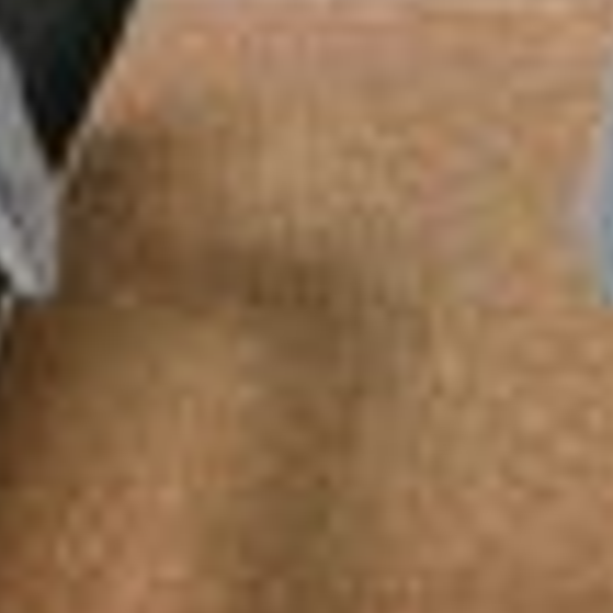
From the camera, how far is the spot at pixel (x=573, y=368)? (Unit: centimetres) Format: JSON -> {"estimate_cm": 35.7}
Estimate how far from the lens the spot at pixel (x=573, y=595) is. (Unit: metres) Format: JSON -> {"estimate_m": 0.316}
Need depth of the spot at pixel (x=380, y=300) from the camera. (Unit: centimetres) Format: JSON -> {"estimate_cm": 38.4}
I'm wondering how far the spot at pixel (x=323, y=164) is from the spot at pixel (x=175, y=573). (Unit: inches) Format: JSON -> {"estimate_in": 6.2}
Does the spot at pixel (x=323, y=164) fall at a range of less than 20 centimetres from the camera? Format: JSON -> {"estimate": false}
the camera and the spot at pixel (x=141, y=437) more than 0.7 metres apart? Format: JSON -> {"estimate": false}
